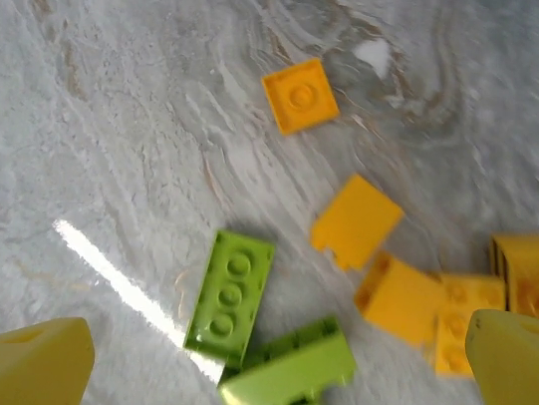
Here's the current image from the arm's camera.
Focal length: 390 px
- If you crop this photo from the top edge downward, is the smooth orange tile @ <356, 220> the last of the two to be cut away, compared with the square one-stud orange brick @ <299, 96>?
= yes
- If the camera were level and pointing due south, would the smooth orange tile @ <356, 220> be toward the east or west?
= west
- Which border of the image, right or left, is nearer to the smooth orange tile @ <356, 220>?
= right
